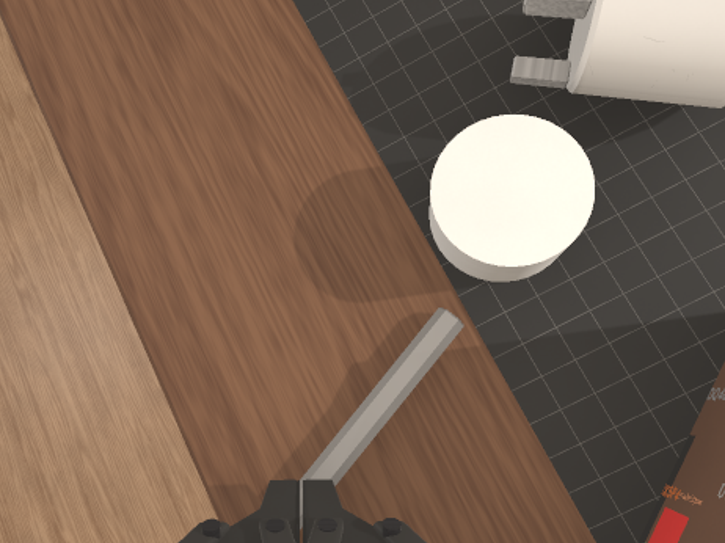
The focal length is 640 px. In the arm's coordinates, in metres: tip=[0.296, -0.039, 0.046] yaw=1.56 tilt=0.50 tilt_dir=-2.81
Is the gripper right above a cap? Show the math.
Cap: pixel (509, 196)
Going straight down, the gripper lands at: (304, 507)
Error right in the picture ≈ 0.058 m
Error up in the picture ≈ 0.082 m
Picture right, in the arm's axes = (cos(yaw), sin(yaw)) = (cos(1.56), sin(1.56)) = (0.011, 1.000)
Picture up, in the arm's axes = (-sin(yaw), cos(yaw)) = (-1.000, 0.011)
Move = error right × picture right + error up × picture up = 0.058 × (0.011, 1.000) + 0.082 × (-1.000, 0.011) = (-0.081, 0.059) m
Goal = tip + move = (0.296, -0.039) + (-0.081, 0.059) = (0.215, 0.020) m
Distance to move = √((-0.081)² + 0.059²) = 0.100 m
Lined up (within 0.02 m)? 0.100 ≥ 0.02, so no
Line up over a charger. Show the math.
Charger: pixel (661, 22)
Going straight down, the gripper lands at: (304, 507)
Error right in the picture ≈ 0.093 m
Error up in the picture ≈ 0.118 m
Picture right, in the arm's axes = (cos(yaw), sin(yaw)) = (cos(1.56), sin(1.56)) = (0.011, 1.000)
Picture up, in the arm's axes = (-sin(yaw), cos(yaw)) = (-1.000, 0.011)
Move = error right × picture right + error up × picture up = 0.093 × (0.011, 1.000) + 0.118 × (-1.000, 0.011) = (-0.117, 0.094) m
Goal = tip + move = (0.296, -0.039) + (-0.117, 0.094) = (0.179, 0.055) m
Distance to move = √((-0.117)² + 0.094²) = 0.150 m
Already lined up (within 0.02 m)? 0.150 ≥ 0.02, so no
